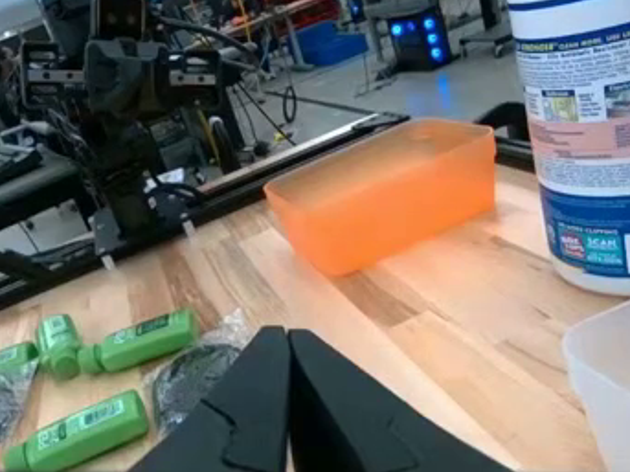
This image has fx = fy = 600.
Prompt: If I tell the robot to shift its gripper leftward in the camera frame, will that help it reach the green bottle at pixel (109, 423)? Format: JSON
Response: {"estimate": "yes"}

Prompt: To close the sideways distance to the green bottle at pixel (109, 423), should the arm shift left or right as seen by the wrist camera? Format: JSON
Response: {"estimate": "left"}

